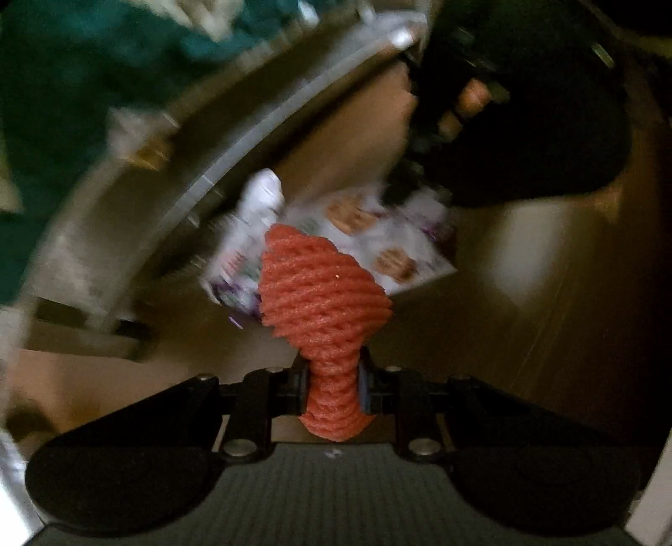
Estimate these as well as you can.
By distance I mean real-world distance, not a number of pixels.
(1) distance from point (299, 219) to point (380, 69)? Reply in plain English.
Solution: The direct distance between point (299, 219) and point (380, 69) works out to 243 mm.
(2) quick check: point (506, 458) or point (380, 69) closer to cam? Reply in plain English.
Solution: The nearer to the camera, of point (506, 458) and point (380, 69), is point (506, 458).
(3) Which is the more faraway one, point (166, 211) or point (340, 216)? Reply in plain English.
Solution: Comparing point (340, 216) and point (166, 211), the more distant object is point (340, 216).
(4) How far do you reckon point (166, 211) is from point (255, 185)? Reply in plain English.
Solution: As the crow flies, point (166, 211) to point (255, 185) is 100 mm.
